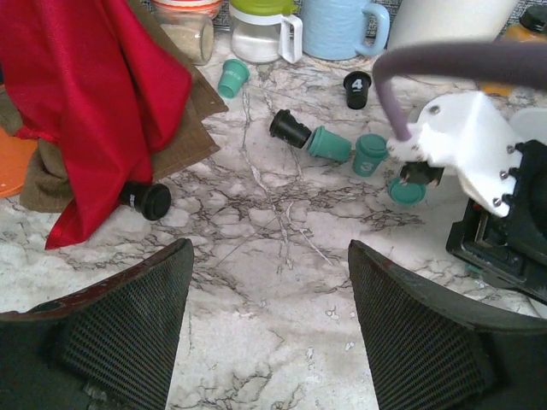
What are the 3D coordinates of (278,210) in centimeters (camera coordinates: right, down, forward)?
(0.5, 0.4, 34.5)

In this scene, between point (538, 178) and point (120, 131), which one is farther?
point (120, 131)

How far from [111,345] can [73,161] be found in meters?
0.275

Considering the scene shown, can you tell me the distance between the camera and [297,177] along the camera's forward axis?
1.217 feet

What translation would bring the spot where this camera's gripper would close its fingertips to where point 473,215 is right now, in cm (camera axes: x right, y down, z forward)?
(13.9, -1.2, 7.0)

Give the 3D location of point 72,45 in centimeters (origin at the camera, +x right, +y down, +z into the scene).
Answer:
(-16.0, -12.8, 26.3)

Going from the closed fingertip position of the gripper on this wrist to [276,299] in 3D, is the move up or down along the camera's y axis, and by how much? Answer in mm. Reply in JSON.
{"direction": "down", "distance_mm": 64}

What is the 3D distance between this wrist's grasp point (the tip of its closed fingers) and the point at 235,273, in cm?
16.3

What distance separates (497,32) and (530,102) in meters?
0.117

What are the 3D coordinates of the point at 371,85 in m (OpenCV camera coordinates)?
(0.138, -0.169, 0.468)

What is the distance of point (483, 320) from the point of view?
6.5cm

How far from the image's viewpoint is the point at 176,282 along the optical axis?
12.3 centimetres

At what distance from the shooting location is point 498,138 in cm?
20.2

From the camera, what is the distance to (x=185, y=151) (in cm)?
37.5

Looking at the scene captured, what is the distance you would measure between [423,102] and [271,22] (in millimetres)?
231

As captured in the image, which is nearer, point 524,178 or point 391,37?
point 524,178

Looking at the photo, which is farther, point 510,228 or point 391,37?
point 391,37

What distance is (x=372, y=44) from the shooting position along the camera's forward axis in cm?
48.8

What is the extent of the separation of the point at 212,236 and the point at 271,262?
0.063m

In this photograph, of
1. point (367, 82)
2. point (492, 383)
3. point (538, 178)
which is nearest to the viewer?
point (492, 383)

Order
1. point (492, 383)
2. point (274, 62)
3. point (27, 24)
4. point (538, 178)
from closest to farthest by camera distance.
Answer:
point (492, 383), point (538, 178), point (27, 24), point (274, 62)

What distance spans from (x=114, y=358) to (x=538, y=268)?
0.825 feet

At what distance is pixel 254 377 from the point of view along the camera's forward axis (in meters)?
0.260

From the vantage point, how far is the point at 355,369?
267mm

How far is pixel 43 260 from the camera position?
0.298m

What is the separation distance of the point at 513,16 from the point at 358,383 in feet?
1.937

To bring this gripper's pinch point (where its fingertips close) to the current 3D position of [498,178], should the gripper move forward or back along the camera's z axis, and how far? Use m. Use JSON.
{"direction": "forward", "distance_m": 0.051}
